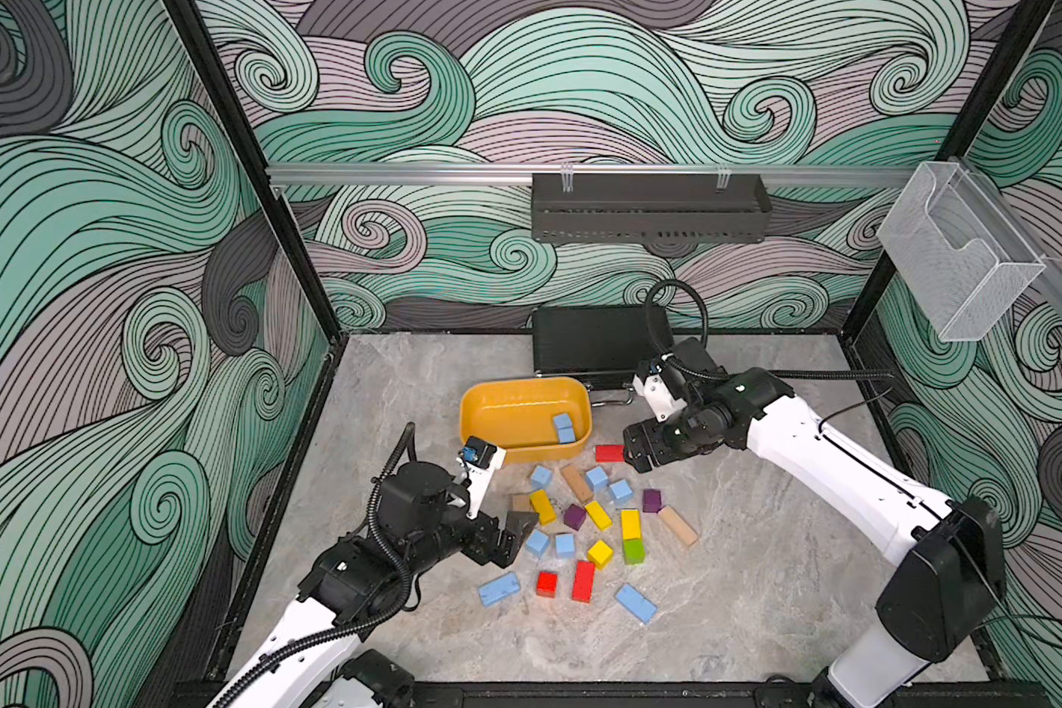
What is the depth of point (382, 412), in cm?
109.2
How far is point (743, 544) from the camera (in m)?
0.915
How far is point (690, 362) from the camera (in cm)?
64.6
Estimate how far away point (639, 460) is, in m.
0.747
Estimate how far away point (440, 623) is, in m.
0.835
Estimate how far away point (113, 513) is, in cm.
68.1
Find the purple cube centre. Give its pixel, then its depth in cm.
(574, 515), 93.0 cm
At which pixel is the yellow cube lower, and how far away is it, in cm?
(600, 554), 88.3 cm
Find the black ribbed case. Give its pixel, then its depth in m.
(595, 319), 1.209 m
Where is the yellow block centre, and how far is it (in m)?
(603, 520), 0.938 m
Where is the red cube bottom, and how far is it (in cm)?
(545, 583), 85.9 cm
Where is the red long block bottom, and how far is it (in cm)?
(583, 581), 87.4 cm
